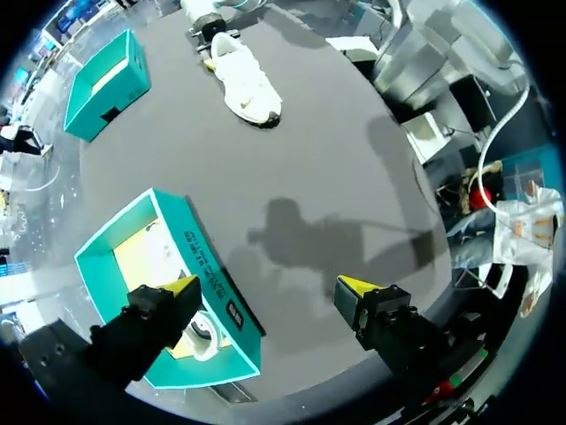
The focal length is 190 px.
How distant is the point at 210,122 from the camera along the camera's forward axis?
401 millimetres

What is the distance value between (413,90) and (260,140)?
75.9 centimetres

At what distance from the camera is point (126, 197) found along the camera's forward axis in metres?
0.379

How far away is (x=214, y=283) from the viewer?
310mm

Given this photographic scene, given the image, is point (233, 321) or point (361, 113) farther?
point (361, 113)

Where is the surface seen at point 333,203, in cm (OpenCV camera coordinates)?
(13.0, -1.7, 40.5)

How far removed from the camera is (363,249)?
0.402 m

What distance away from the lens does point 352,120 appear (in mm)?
420

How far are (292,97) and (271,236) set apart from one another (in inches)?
13.66

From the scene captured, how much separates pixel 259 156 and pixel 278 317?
1.211 feet

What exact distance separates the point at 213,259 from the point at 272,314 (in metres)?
0.184

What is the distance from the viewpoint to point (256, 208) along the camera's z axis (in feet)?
1.298

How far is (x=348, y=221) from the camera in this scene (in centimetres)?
40.4

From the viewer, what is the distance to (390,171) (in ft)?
1.369

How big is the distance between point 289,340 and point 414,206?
48.2 centimetres

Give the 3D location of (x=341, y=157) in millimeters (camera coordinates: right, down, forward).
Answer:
(157, -127, 412)

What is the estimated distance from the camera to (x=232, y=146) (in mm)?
401

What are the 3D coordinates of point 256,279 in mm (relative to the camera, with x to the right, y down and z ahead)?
(-42, 148, 387)

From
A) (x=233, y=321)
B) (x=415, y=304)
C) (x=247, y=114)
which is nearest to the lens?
(x=233, y=321)

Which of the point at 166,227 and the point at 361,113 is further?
the point at 361,113

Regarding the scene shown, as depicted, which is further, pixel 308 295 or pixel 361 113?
pixel 361 113

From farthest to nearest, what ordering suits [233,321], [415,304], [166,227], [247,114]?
[415,304] > [247,114] > [233,321] > [166,227]

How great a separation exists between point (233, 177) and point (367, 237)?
0.339 meters
